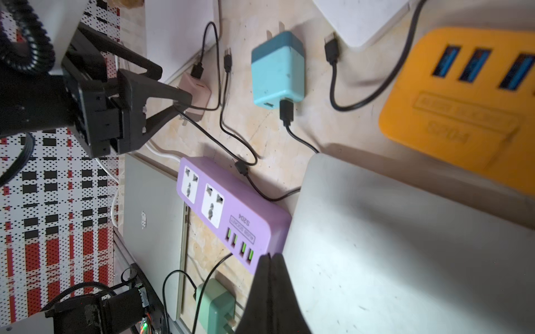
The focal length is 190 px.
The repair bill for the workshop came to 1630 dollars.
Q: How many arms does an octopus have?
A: An octopus has eight arms.
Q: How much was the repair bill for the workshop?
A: 1630 dollars
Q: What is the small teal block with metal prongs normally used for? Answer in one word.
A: Charging
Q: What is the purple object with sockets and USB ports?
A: A power strip
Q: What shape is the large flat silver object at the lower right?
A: Rectangular with rounded corners
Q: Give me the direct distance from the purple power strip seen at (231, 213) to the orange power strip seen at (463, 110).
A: 166 millimetres
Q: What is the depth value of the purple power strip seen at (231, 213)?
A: 176 millimetres
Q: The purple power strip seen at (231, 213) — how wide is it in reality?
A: 60 millimetres
